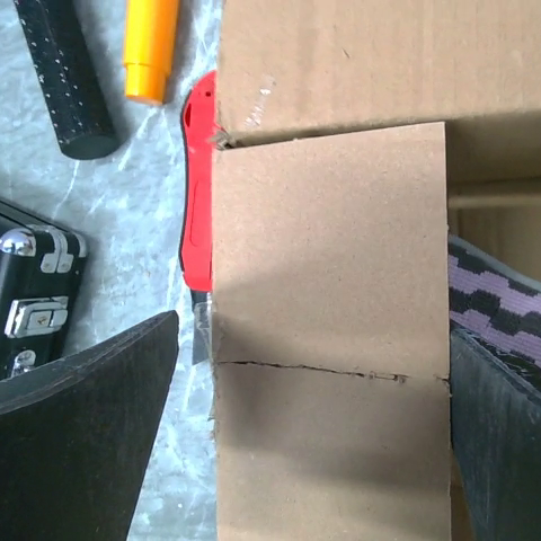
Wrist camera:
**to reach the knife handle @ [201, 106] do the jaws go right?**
no

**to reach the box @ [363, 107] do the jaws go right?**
yes

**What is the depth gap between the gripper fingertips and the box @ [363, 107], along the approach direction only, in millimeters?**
54 mm

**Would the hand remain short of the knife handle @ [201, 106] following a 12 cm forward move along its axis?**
yes

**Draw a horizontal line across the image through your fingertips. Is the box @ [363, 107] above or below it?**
above

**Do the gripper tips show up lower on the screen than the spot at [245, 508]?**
no

